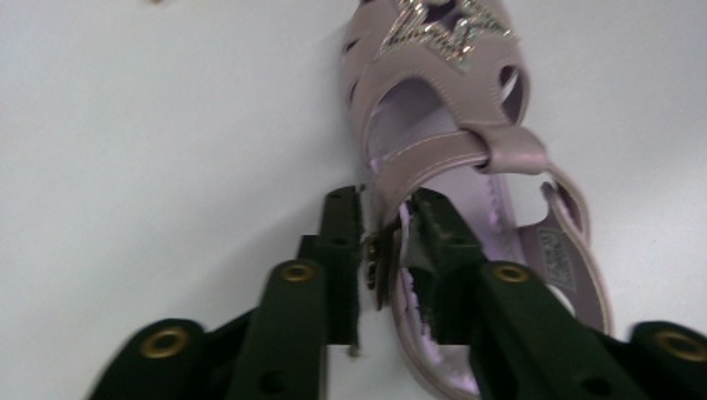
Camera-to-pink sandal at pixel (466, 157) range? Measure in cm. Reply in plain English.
Close to 8.8cm.
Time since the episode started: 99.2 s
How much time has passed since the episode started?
99.2 s
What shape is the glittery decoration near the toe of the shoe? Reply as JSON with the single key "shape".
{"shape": "star"}
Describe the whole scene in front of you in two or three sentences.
A pale pinkish-lilac sandal with cut-out straps and a sparkly decoration near the toe rests on a plain white surface. My dark gripper fingers reach in from the bottom of the view, around the edge of the sandal near its strap.
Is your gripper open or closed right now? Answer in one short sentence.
It is partly open, with a gap between the two fingers.
